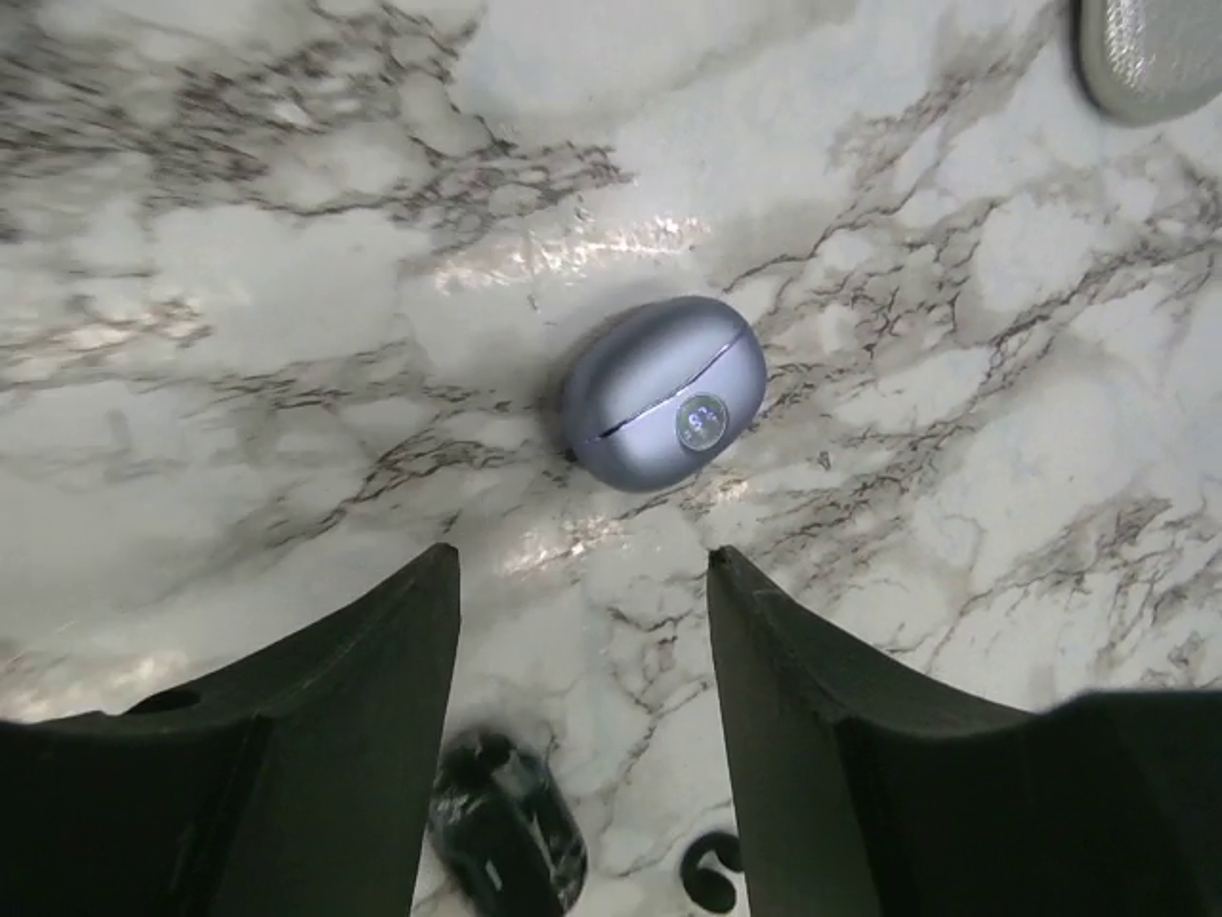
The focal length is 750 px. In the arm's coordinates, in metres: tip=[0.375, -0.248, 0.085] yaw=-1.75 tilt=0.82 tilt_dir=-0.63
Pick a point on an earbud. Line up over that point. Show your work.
Earbud: at (707, 887)
Going straight down, the gripper lands at: (484, 494)
Error right in the picture: about 0.074 m
Error up in the picture: about -0.147 m
Picture right, in the arm's axes = (cos(yaw), sin(yaw)) = (cos(-1.75), sin(-1.75)) = (-0.178, -0.984)
Picture up, in the arm's axes = (-sin(yaw), cos(yaw)) = (0.984, -0.178)
Move = error right * picture right + error up * picture up = 0.074 * (-0.178, -0.984) + (-0.147) * (0.984, -0.178) = (-0.158, -0.047) m
Goal = tip + move = (0.375, -0.248) + (-0.158, -0.047) = (0.217, -0.295) m
Distance to move = sqrt((-0.158)^2 + (-0.047)^2) = 0.165 m
Lined up before the move (within 0.02 m)? 0.165 >= 0.02, so no
